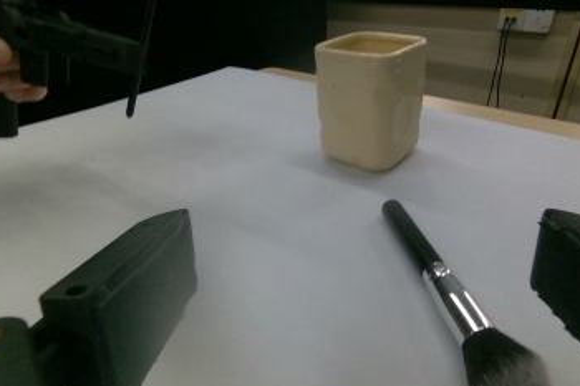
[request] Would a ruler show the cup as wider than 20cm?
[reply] Nope.
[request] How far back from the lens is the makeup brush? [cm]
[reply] 20.1cm.
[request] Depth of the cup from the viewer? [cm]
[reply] 29.6cm.
